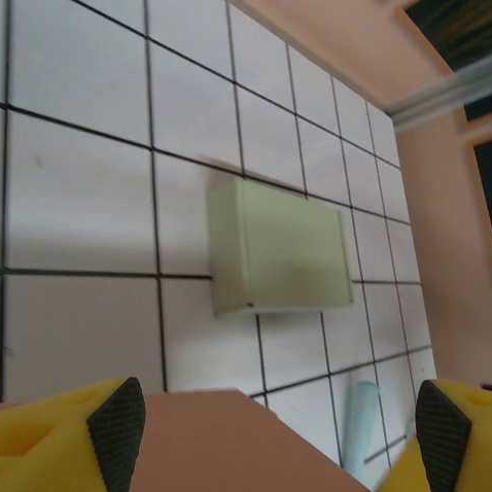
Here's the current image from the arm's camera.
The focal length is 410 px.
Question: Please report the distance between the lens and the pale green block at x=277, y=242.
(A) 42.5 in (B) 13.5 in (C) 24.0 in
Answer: B

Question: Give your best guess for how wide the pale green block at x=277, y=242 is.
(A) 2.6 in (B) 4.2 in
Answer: B

